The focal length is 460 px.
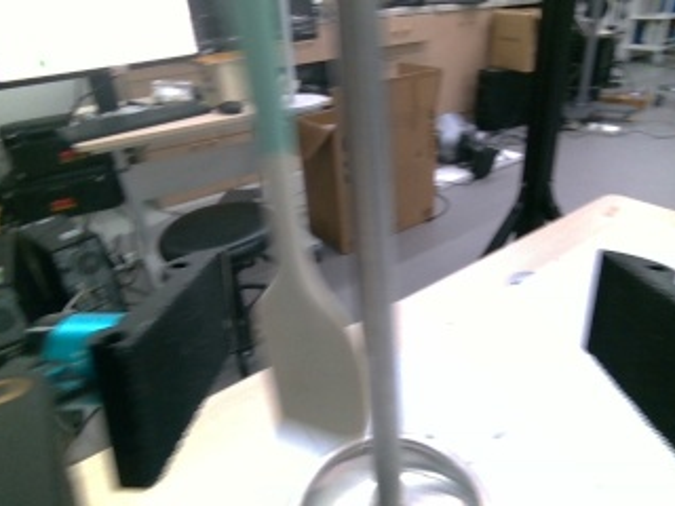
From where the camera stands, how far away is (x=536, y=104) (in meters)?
1.411

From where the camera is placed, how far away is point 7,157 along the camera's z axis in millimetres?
2324

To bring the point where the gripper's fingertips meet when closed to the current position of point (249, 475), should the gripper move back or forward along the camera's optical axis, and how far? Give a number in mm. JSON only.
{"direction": "forward", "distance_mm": 251}

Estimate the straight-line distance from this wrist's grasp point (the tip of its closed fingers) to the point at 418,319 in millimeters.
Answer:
414

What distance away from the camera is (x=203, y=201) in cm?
250.6

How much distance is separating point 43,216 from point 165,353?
109.39 inches

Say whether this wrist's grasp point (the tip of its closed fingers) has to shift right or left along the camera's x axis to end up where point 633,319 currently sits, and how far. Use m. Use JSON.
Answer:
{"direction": "right", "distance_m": 0.038}

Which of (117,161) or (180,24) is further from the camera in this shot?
(117,161)

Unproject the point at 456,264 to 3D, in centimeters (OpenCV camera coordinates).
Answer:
(47.9, 4.6, 180.9)

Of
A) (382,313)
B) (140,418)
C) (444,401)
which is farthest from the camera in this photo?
(444,401)

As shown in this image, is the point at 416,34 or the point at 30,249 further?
the point at 416,34

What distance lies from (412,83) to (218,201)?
1.175m

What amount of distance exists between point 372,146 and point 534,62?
4.728 feet

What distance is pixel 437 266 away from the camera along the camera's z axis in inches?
71.71

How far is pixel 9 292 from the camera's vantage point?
4.029ft

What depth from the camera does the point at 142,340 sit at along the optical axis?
0.072 meters

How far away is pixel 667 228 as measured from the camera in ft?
2.131

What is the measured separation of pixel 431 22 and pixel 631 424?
10.206ft

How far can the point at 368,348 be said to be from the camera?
0.229 m

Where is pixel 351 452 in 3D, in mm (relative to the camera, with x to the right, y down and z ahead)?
(11, 156, 358)

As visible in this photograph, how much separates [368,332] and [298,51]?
2.568 m

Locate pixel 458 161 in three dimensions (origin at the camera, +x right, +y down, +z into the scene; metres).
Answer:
(0.727, -0.548, 2.694)

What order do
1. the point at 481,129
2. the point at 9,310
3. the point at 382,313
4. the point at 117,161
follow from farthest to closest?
the point at 481,129 → the point at 117,161 → the point at 9,310 → the point at 382,313

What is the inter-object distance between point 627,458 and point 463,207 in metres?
2.025

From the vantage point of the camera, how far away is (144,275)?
1879mm

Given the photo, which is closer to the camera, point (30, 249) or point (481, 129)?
point (30, 249)

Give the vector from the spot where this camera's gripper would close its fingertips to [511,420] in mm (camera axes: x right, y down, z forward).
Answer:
(133, 136, 270)
